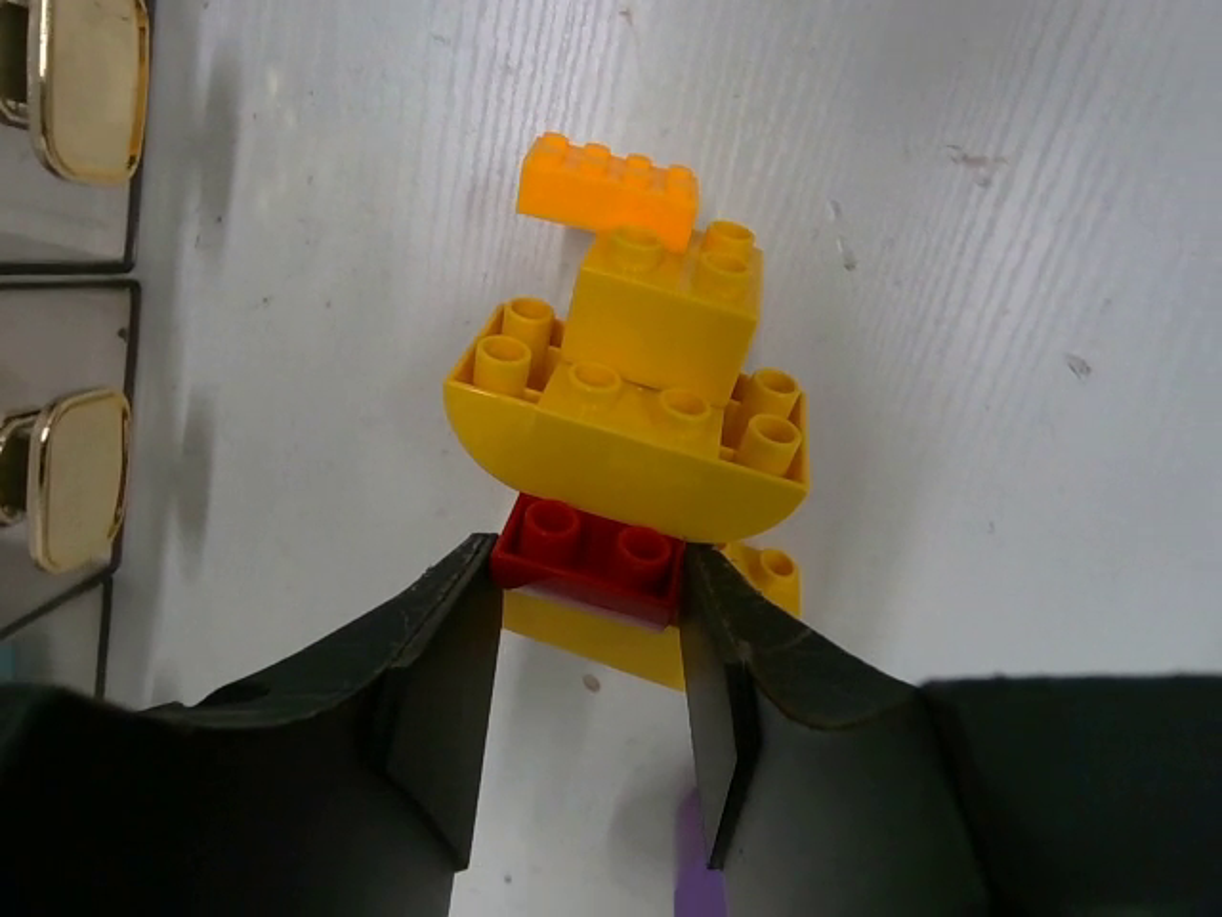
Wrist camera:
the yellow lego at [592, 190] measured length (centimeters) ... 3.2
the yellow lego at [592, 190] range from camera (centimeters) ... 13.2
